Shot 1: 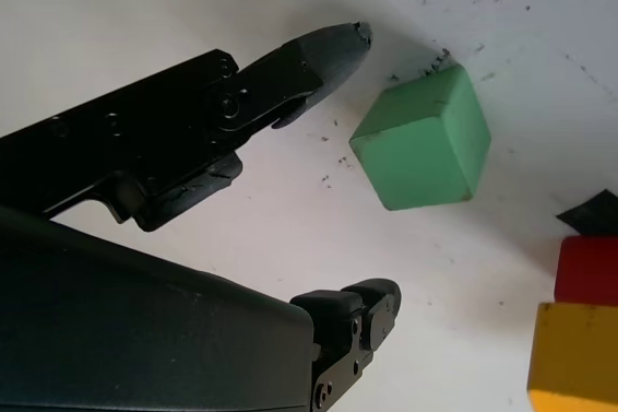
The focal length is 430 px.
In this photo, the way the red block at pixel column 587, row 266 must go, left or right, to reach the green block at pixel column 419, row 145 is left.
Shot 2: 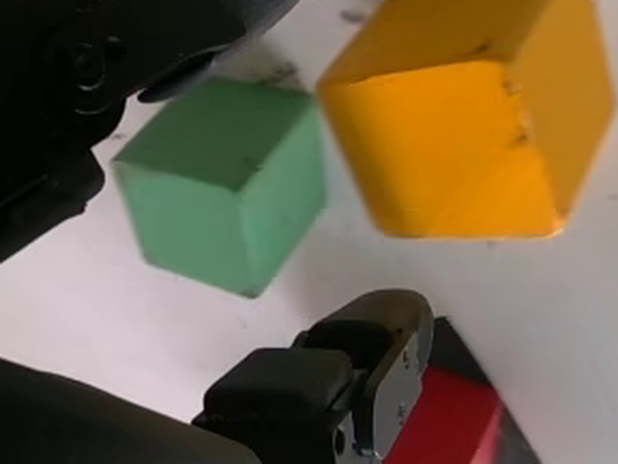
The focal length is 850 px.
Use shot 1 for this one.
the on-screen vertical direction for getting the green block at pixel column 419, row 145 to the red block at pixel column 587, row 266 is down
